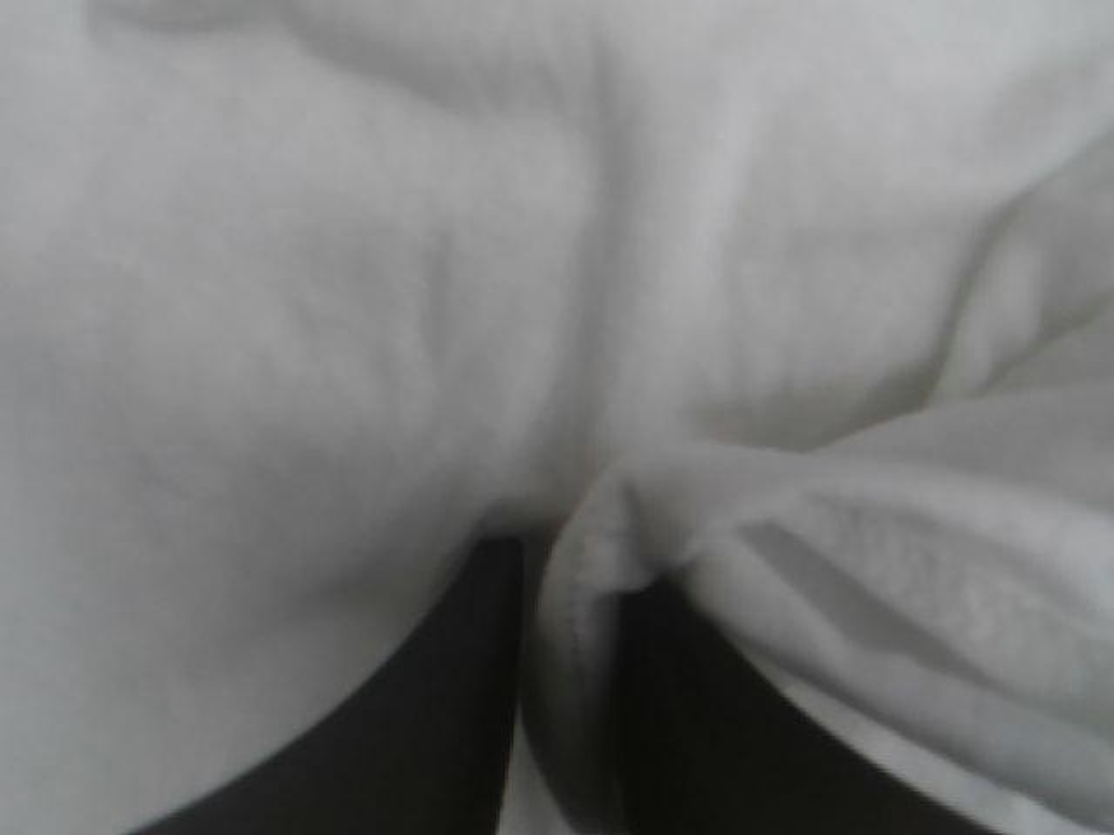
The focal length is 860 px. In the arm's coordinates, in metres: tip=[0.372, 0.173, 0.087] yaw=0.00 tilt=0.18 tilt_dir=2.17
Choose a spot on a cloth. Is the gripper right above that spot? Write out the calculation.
Cloth: at (380, 282)
Spot straight below the gripper: (564, 603)
Gap right in the picture ≈ -0.027 m
Gap up in the picture ≈ 0.045 m
Picture right, in the arm's axes = (cos(yaw), sin(yaw)) = (cos(0.00), sin(0.00)) = (1.000, 0.000)
Picture up, in the arm's axes = (-sin(yaw), cos(yaw)) = (0.000, 1.000)
Move = gap right × picture right + gap up × picture up = -0.027 × (1.000, 0.000) + 0.045 × (0.000, 1.000) = (-0.027, 0.045) m
Target = tip + move = (0.372, 0.173) + (-0.027, 0.045) = (0.345, 0.218) m
Length of the move = √((-0.027)² + 0.045²) = 0.052 m
Lined up (within 0.02 m)? 0.052 ≥ 0.02, so no
